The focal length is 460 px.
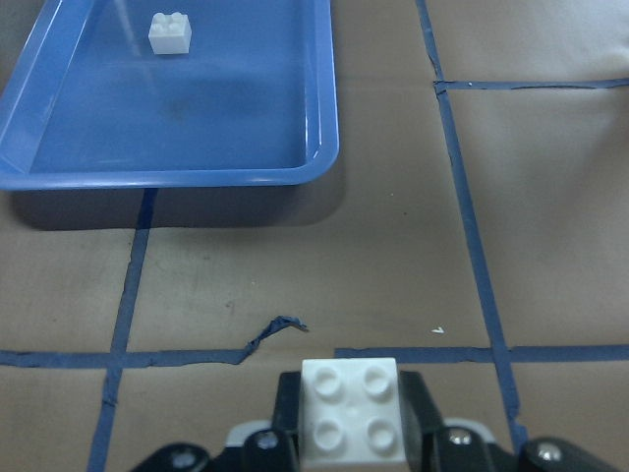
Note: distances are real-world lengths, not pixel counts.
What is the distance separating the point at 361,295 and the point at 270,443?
198 mm

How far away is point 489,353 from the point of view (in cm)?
28.5

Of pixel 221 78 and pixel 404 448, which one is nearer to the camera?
pixel 404 448

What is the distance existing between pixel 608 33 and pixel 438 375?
0.39m

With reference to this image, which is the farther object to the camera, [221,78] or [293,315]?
[221,78]

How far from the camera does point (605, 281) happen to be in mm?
309

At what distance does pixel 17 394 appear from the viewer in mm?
273

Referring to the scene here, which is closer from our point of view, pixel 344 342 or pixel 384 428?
pixel 384 428

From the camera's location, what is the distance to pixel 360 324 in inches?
11.61

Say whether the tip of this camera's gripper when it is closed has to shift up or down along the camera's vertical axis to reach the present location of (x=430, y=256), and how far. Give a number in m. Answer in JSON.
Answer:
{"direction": "up", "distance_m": 0.044}

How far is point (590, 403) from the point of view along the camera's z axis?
0.884 ft

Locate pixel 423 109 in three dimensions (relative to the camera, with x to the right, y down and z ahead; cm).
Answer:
(9.2, -10.9, 39.4)

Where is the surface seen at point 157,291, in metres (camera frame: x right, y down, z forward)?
(-0.107, 0.037, 0.307)

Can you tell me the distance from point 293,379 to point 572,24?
476 mm

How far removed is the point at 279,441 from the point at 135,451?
0.19 meters

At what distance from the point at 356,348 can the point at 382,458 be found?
15.0 centimetres

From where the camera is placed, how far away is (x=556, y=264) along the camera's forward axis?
31.7 cm

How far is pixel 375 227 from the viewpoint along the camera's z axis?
0.33 metres

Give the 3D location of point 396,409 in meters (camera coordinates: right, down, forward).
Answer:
(0.025, 0.055, 0.144)

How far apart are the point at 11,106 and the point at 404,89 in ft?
1.06

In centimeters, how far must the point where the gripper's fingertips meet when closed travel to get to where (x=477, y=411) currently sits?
14.3

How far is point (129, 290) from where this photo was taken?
0.31m

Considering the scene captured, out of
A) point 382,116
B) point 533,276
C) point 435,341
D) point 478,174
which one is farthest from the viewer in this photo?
point 382,116

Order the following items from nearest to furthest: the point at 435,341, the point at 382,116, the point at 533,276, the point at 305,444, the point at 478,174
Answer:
the point at 305,444, the point at 435,341, the point at 533,276, the point at 478,174, the point at 382,116

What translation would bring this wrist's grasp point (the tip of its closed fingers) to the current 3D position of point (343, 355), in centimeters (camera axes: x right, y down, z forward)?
(0.5, 1.7, 12.5)

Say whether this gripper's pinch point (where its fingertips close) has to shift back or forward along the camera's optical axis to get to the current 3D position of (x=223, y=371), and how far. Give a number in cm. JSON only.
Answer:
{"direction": "forward", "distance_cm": 12.0}

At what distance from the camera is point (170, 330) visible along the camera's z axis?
0.962 ft
